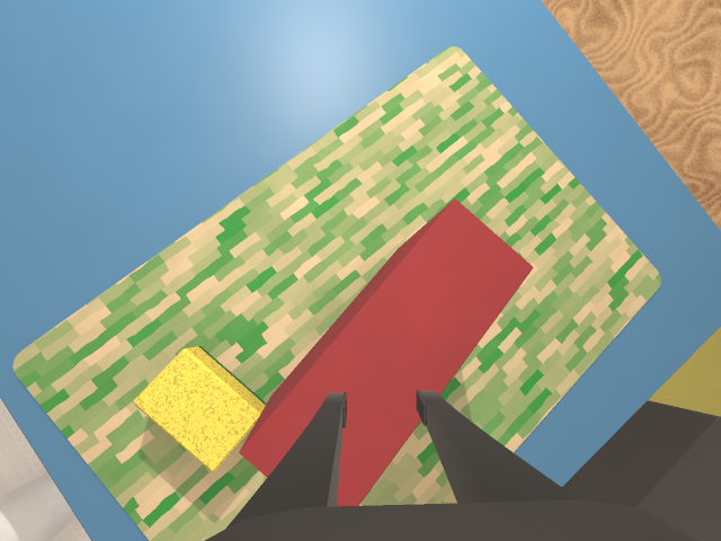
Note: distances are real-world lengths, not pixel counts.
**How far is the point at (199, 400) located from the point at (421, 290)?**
20.4 centimeters

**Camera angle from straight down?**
12°

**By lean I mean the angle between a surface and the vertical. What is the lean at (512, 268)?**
90°

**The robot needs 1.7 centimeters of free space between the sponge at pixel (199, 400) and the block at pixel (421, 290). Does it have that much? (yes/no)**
No

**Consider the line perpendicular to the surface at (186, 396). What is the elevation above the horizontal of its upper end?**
90°

